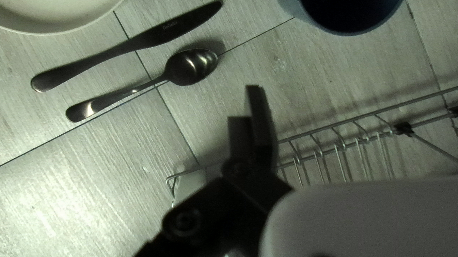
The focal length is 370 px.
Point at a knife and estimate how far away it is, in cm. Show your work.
Location: (165, 32)
Edges: (32, 87), (218, 10)
Size in pixels = sqrt((218 - 32)**2 + (87 - 10)**2) = 201 px
Physical size ~ 23.7 cm
Depth = focal length * physical size / size in pixels = 370 * 23.7 / 201 = 43.6 cm
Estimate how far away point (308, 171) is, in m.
0.46
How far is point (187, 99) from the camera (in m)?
0.44
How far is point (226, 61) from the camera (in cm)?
43.4
